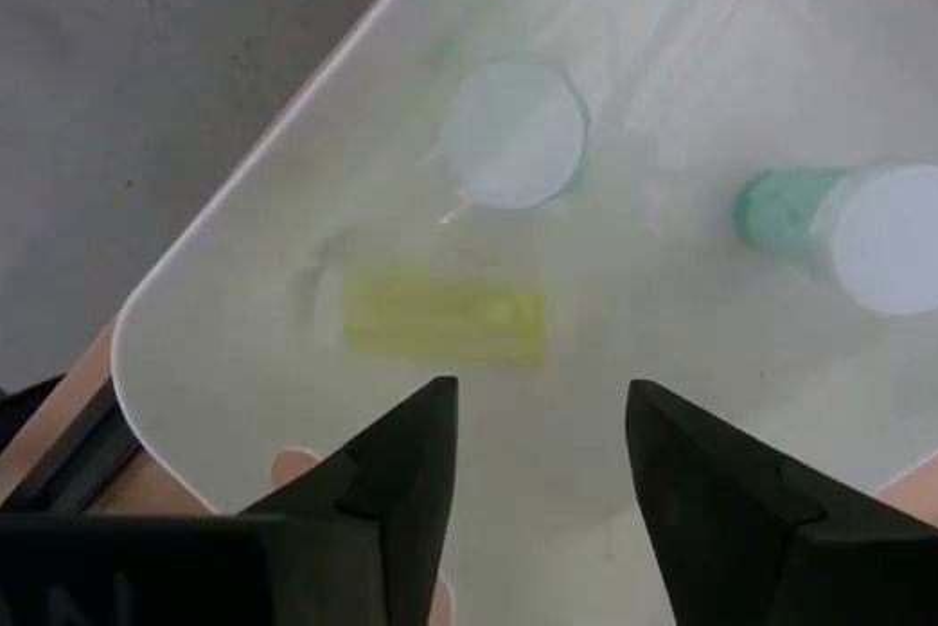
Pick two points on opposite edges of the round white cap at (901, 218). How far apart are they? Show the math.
Physical size ≈ 2.7 cm
Edge pixels: (885, 168), (931, 308)
Size in pixels = √((931 − 885)² + (308 − 168)²) = 147 px
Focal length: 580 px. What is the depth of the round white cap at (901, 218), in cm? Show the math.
Distance = focal length × physical size ÷ size in pixels = 580 × 2.7 ÷ 147 = 10.7 cm
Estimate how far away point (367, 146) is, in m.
0.14
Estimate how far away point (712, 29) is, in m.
0.15
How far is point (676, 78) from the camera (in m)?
0.16
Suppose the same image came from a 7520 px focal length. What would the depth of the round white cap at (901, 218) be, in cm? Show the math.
Distance = focal length × physical size ÷ size in pixels = 7520 × 2.7 ÷ 147 = 138.1 cm
